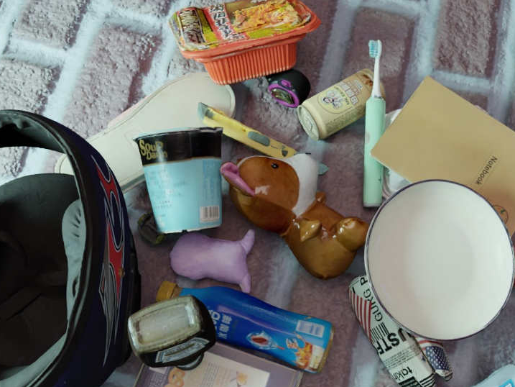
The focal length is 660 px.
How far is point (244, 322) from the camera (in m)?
0.771
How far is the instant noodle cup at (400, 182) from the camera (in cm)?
90.1
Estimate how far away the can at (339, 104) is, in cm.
91.3
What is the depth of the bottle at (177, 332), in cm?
68.2
